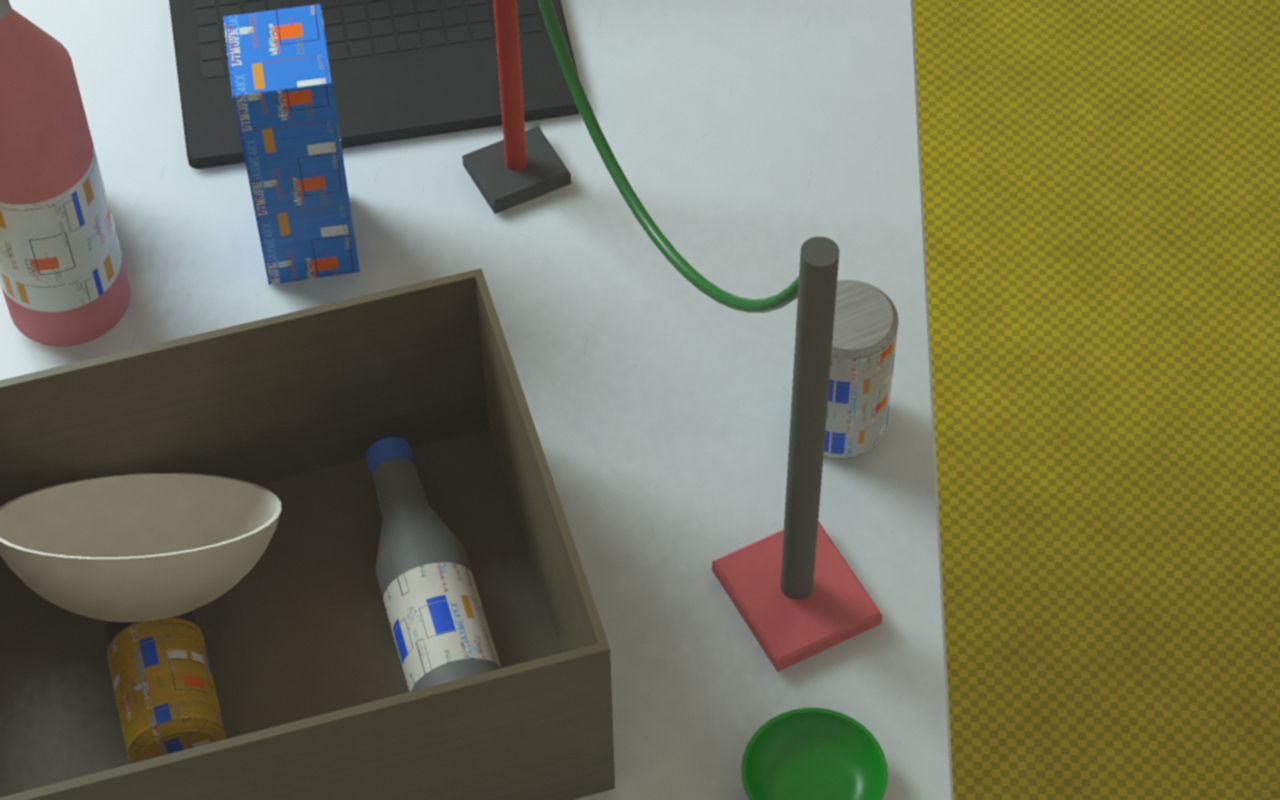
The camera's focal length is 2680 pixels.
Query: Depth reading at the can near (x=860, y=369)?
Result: The distance between the lens and the can near (x=860, y=369) is 177 cm.
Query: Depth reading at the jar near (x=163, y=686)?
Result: The distance between the lens and the jar near (x=163, y=686) is 167 cm.
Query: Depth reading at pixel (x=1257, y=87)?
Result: The distance between the lens and pixel (x=1257, y=87) is 298 cm.
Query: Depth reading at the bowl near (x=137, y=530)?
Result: The distance between the lens and the bowl near (x=137, y=530) is 177 cm.
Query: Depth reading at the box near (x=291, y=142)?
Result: The distance between the lens and the box near (x=291, y=142) is 183 cm.
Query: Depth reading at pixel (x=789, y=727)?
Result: The distance between the lens and pixel (x=789, y=727) is 171 cm.
